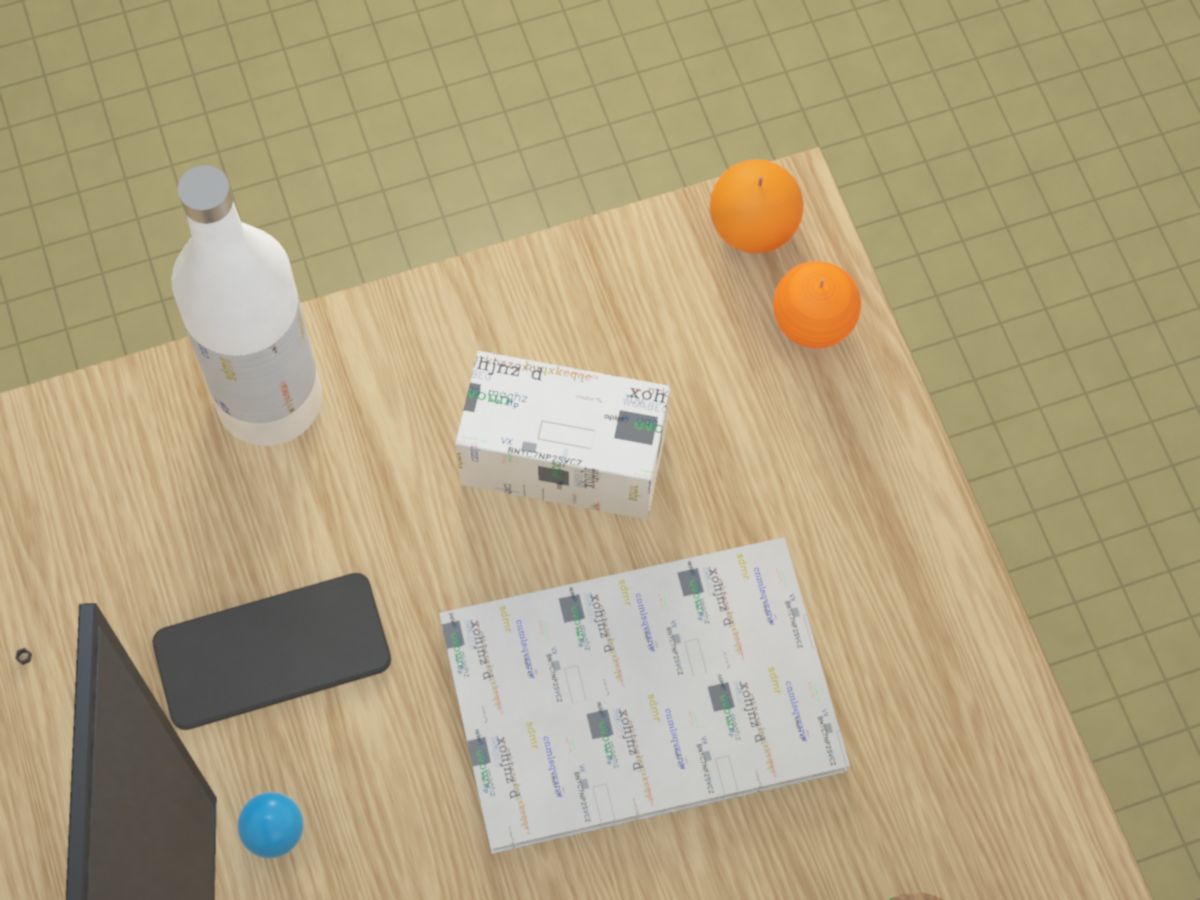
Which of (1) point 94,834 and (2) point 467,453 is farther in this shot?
(2) point 467,453

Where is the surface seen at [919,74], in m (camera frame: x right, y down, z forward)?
(0.369, -0.434, 2.546)

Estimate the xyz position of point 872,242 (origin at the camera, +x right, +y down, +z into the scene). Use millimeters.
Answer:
(304, -232, 2460)

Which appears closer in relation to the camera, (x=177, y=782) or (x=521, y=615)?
(x=177, y=782)

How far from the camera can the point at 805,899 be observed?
1440 millimetres

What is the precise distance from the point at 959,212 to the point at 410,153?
0.62 meters

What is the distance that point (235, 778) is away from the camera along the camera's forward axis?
1.47 meters

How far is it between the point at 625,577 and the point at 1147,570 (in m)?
0.98

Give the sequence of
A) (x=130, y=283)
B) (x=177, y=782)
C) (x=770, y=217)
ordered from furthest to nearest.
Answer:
(x=130, y=283), (x=770, y=217), (x=177, y=782)

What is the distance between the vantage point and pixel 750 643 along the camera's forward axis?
149.2 centimetres

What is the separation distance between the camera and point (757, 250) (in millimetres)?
1594

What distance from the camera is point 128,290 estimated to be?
7.964 ft

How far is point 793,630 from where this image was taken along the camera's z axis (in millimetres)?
1496

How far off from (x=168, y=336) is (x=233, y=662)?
980mm

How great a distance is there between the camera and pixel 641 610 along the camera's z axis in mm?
1500

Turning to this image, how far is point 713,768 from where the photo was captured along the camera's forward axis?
1458 mm

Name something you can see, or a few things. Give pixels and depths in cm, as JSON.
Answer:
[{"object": "box", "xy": [562, 434], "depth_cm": 148.5}, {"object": "phone", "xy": [271, 651], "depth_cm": 149.3}]

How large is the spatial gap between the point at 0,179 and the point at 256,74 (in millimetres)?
312
